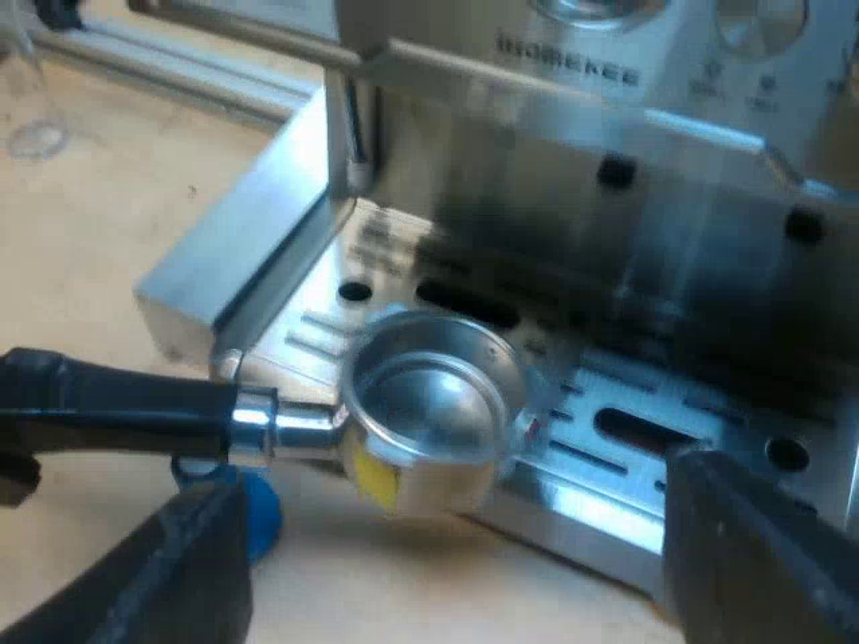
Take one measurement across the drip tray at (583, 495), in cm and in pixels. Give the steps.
True size ≈ 11.4 cm
Opposite edges: (508, 532), (598, 319)
Apparent size = sqrt((598 - 508)^2 + (532 - 319)^2) = 231 px
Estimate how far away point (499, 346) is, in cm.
25.8
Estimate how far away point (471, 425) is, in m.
0.253
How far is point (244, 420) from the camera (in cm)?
25.2
